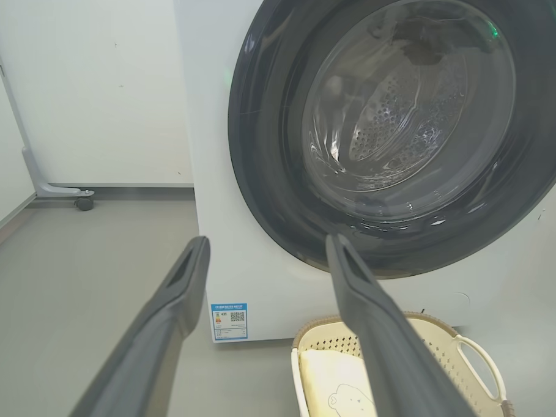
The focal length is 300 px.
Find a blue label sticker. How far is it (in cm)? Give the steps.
Pixel: (229, 323)
Edges: (212, 323), (247, 322)
Span in the image = √((247 - 212)² + (323 - 322)²) = 35 px
True span ≈ 6.6 cm
Depth = focal length · true span / span in the image = 300 · 6.6 / 35 = 56.6 cm
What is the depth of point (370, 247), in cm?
45.9
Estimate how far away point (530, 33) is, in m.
0.326
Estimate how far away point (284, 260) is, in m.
0.497
